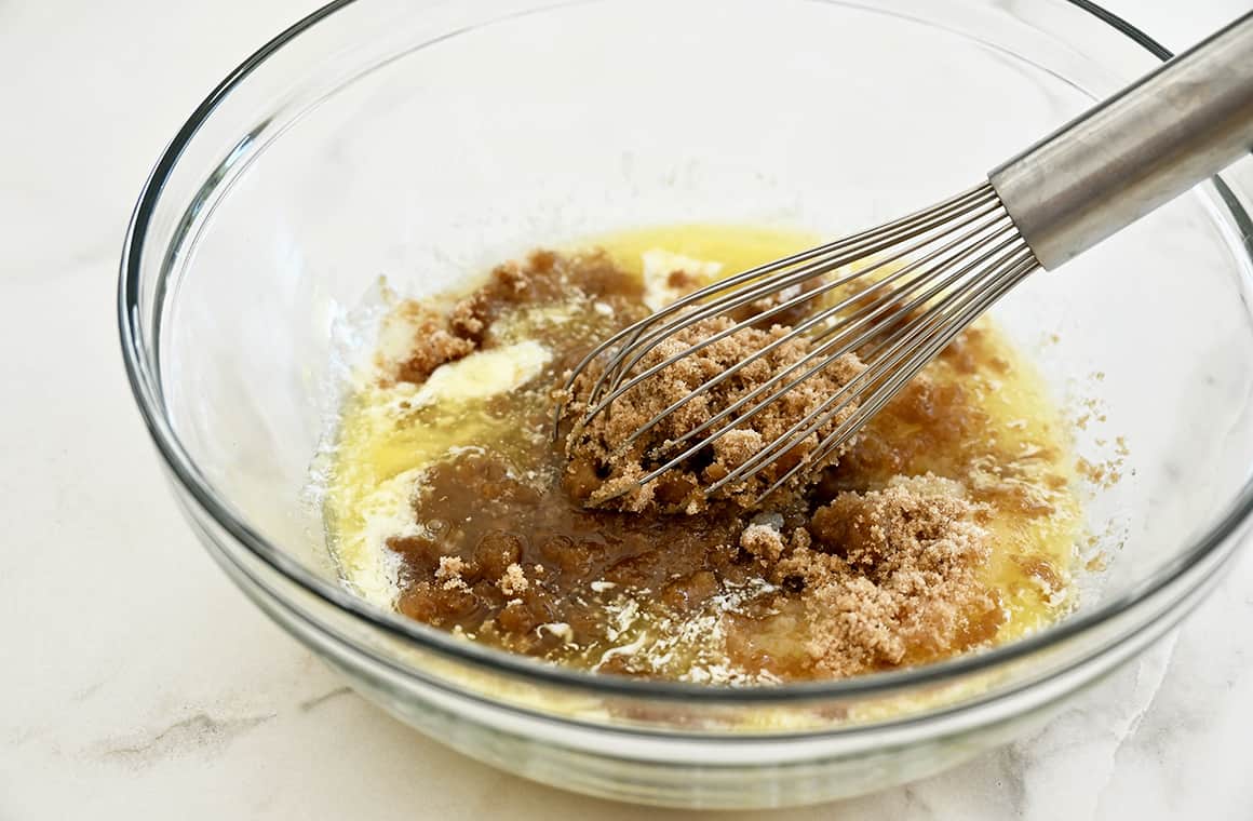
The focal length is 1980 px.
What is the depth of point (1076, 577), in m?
0.399
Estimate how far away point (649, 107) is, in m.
0.474
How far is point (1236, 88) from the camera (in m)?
0.327
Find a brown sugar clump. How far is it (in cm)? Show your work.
Position in the image: (728, 451)
Opposite edges: (568, 468), (861, 365)
Apparent size = √((861 - 568)² + (468 - 365)²) = 311 px
True size ≈ 6.3 cm
Depth = focal length · true size / apparent size = 1980 · 6.3 / 311 = 40.1 cm
